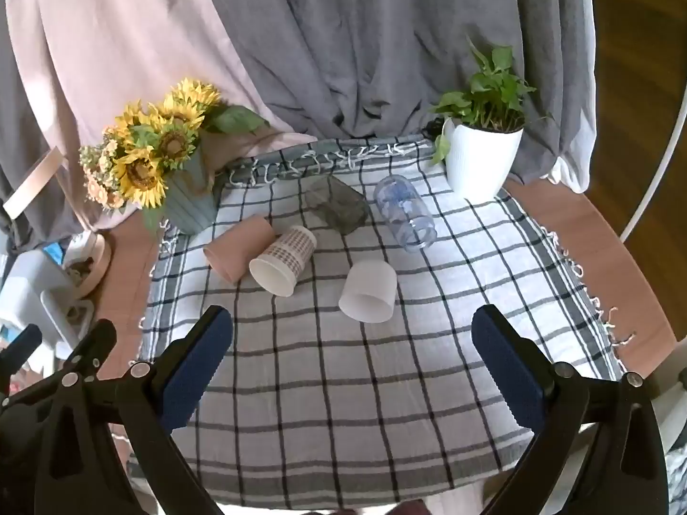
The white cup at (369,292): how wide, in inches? 2.6 in, roughly.
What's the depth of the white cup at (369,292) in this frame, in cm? Close to 33.5 cm.
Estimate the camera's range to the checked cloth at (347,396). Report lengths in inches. I'd estimate 12.0 in.
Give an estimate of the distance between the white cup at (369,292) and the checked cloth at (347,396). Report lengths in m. They're about 0.132 m apart.
